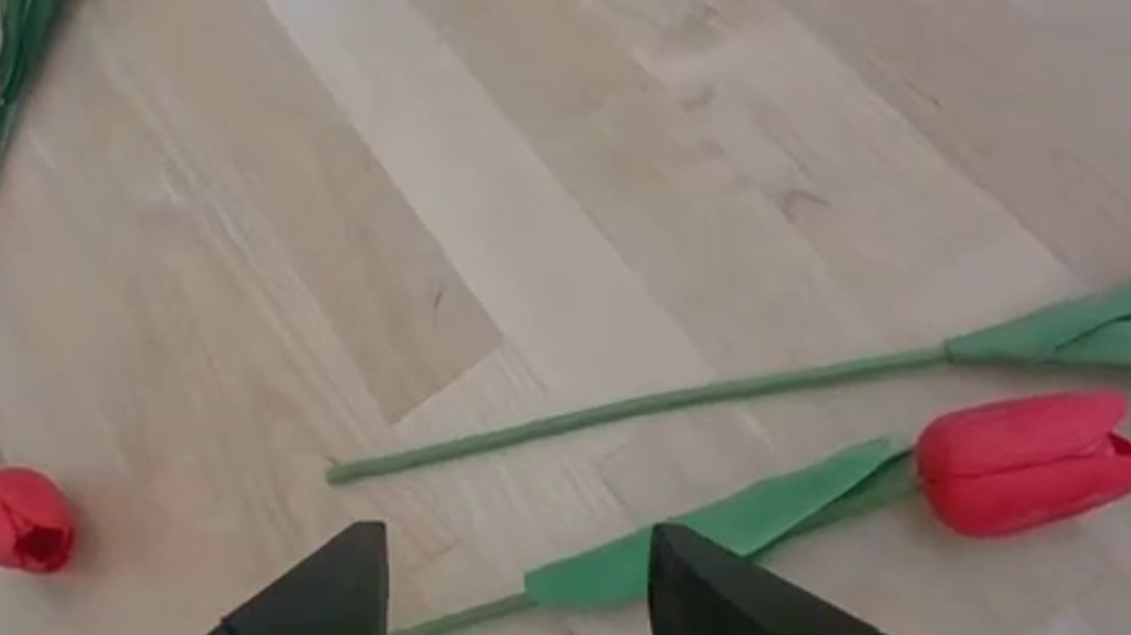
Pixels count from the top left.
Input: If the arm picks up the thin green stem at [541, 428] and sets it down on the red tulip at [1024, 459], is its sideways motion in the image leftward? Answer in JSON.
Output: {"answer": "no"}
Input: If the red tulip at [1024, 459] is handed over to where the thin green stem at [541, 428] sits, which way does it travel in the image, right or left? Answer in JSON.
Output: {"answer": "left"}
